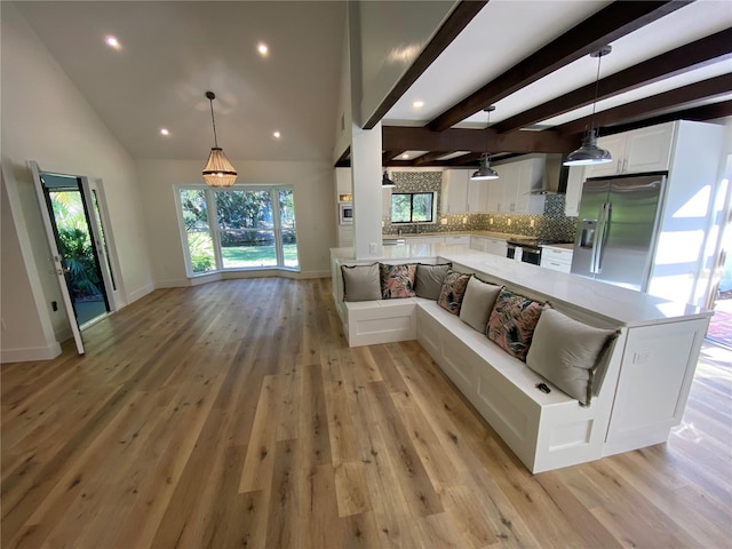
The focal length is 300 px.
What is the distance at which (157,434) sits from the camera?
2.17 metres

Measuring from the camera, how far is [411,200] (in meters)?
7.13

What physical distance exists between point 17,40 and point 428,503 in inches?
226

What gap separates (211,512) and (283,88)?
16.3ft

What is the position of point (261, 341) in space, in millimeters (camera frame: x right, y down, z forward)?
(-1267, 810, 3648)

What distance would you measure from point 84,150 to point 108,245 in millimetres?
1399

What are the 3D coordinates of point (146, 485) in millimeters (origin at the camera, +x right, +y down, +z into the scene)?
(-1289, 1242, 1773)

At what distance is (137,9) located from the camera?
133 inches

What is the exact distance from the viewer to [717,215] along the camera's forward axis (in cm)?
349

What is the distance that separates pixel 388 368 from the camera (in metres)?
2.98

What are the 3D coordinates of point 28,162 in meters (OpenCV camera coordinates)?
(-3.46, -1.14, 3.08)

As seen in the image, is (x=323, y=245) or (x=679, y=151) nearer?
(x=679, y=151)

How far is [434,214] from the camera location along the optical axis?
7230 millimetres

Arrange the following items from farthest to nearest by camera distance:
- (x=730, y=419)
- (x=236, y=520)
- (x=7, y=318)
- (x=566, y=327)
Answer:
(x=7, y=318), (x=730, y=419), (x=566, y=327), (x=236, y=520)

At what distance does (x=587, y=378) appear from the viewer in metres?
1.74

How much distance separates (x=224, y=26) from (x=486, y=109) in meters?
3.25

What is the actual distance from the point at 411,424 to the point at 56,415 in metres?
2.78

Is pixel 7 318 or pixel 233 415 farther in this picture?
pixel 7 318

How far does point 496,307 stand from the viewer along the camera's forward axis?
2.51 m

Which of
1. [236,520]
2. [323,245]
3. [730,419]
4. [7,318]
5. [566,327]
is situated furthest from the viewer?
[323,245]

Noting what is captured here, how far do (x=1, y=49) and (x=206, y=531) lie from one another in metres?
4.78

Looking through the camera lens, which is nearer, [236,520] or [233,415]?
[236,520]

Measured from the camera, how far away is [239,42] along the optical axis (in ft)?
12.5
